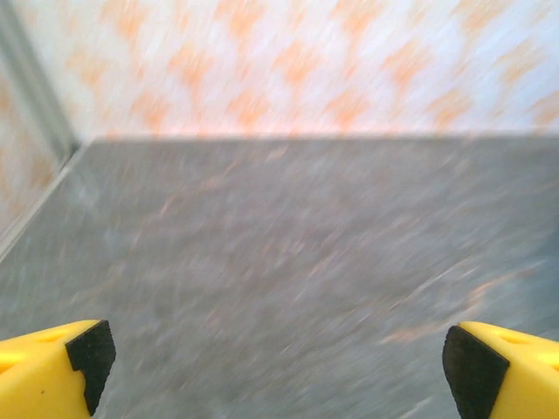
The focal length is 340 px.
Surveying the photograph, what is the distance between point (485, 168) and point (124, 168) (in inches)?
18.56

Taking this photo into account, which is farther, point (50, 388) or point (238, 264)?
point (238, 264)

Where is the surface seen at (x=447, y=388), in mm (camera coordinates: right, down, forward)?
(124, 128, 244)

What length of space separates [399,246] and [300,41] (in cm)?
28.2

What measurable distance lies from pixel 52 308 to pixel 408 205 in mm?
369

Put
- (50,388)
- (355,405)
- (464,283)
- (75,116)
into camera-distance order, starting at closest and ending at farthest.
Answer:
(50,388), (355,405), (464,283), (75,116)

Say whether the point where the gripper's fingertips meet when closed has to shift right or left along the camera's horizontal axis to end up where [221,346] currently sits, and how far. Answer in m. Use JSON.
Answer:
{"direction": "left", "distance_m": 0.044}

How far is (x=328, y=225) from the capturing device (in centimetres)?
36.8

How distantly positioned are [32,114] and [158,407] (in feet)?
1.452

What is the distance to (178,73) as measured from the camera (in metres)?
0.466

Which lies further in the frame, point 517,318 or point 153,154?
point 153,154

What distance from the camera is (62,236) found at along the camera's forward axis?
1.200ft

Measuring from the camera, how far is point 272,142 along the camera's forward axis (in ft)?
1.623

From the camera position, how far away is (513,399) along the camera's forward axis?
0.226 ft

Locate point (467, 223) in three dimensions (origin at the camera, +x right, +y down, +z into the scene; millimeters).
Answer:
(206, 14, 365)

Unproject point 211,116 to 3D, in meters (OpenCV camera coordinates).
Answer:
(-0.093, -0.138, 0.505)

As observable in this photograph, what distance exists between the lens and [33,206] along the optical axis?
0.403 m

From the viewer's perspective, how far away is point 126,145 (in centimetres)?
50.2

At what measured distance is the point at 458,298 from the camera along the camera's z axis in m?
0.298

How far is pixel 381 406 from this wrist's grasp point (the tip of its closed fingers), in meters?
0.190

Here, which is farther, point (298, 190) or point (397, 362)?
point (298, 190)

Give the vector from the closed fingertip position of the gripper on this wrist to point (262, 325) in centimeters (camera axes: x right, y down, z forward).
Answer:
(-1.2, 6.1, 19.1)

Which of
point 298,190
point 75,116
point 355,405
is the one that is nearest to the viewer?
point 355,405

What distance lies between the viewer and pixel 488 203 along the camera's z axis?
38.7cm

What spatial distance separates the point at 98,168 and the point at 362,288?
372 millimetres

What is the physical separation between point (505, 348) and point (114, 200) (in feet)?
1.363

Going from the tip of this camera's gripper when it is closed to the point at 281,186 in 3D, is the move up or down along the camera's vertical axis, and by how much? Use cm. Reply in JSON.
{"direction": "up", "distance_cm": 6.4}
